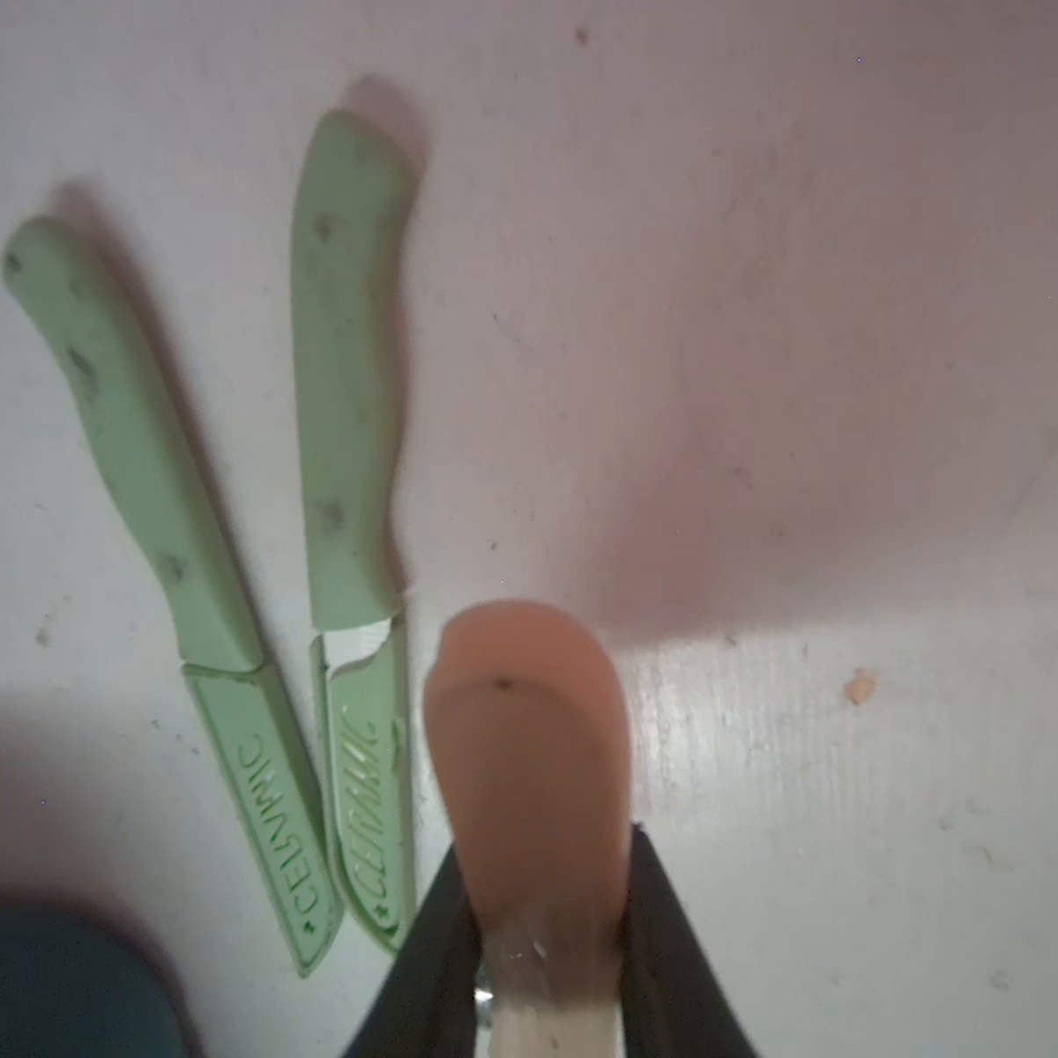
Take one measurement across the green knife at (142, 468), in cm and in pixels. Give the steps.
Physical size ≈ 16.0 cm
Edge pixels: (36, 220), (338, 926)
Size in the image = √((338 − 36)² + (926 − 220)²) = 768 px
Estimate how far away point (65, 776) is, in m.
0.160
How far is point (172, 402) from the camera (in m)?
0.127
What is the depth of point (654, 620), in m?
0.123
